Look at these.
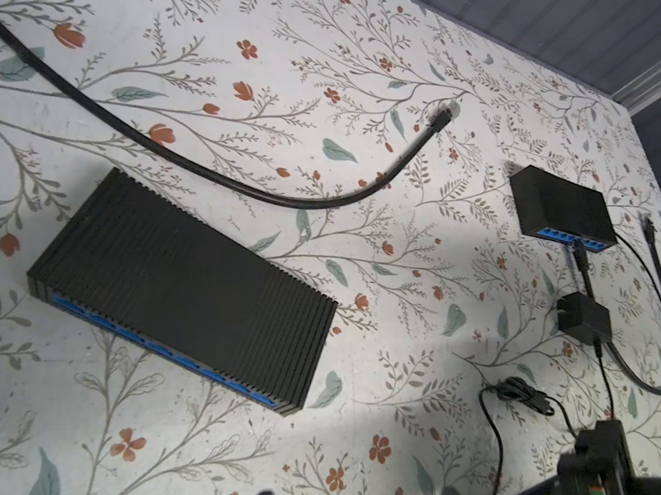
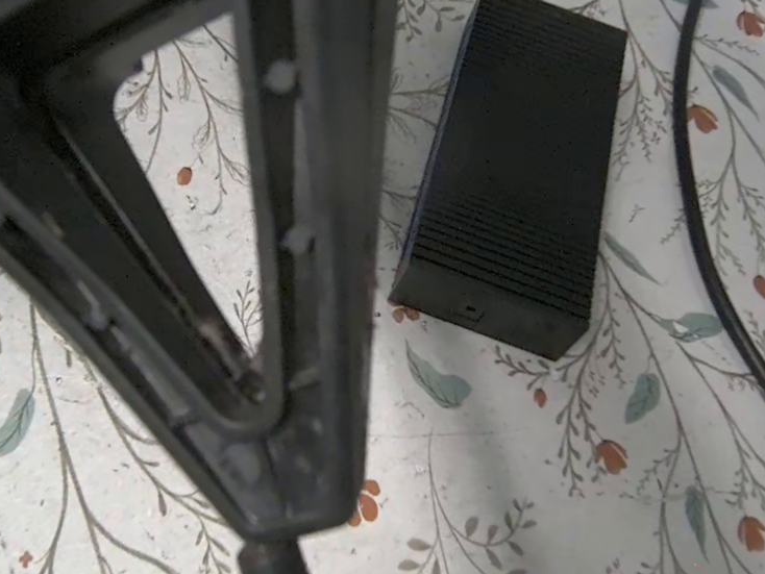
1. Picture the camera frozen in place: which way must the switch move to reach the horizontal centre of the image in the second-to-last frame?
right
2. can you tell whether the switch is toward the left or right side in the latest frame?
right
